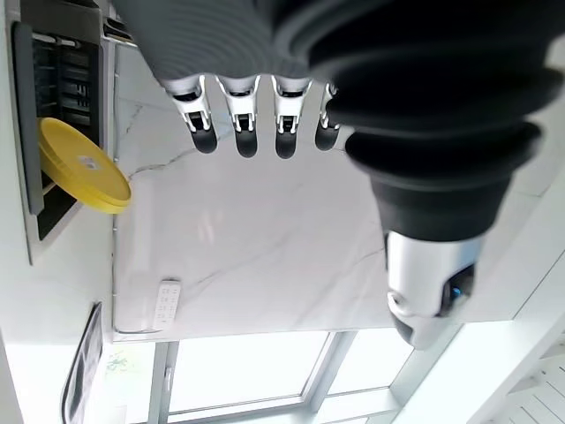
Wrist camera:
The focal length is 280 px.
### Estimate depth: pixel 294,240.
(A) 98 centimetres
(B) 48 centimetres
A

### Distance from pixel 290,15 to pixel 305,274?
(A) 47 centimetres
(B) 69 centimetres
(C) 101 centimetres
C

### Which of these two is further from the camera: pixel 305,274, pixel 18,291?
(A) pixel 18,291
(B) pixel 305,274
B

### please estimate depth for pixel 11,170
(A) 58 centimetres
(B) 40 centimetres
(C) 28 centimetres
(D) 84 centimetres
C

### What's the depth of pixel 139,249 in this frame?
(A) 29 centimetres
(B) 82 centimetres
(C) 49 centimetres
B

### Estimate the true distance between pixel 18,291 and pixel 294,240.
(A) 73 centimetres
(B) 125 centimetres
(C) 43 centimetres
A

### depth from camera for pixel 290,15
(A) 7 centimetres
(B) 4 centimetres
A

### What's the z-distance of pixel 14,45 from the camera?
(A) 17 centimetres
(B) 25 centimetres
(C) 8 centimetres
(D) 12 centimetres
B

